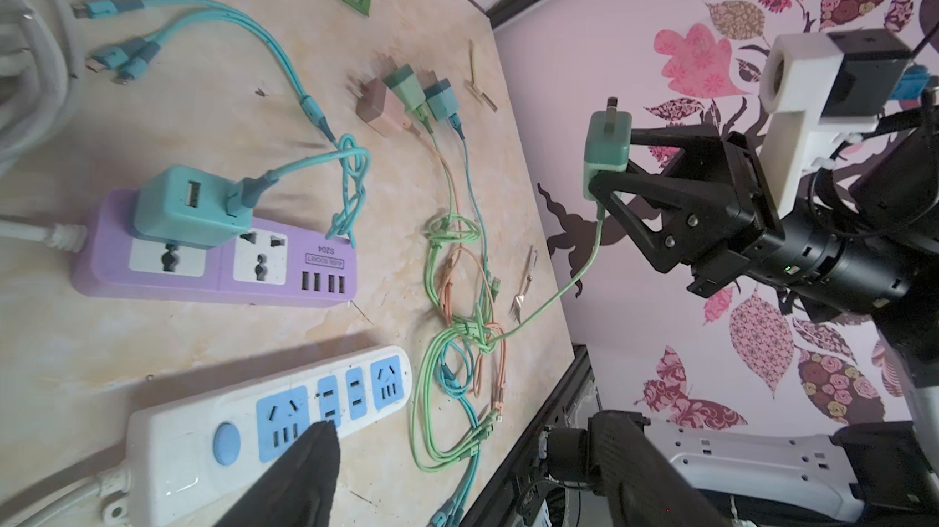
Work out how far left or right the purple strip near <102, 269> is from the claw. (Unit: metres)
Approximately 0.174 meters left.
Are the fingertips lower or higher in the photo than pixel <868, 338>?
In the photo, the fingertips appear lower than pixel <868, 338>.
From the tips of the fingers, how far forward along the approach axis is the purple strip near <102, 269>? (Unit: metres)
Close to 0.092 meters.
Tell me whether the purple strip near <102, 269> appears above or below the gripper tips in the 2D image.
In the 2D image, the purple strip near <102, 269> is above the gripper tips.
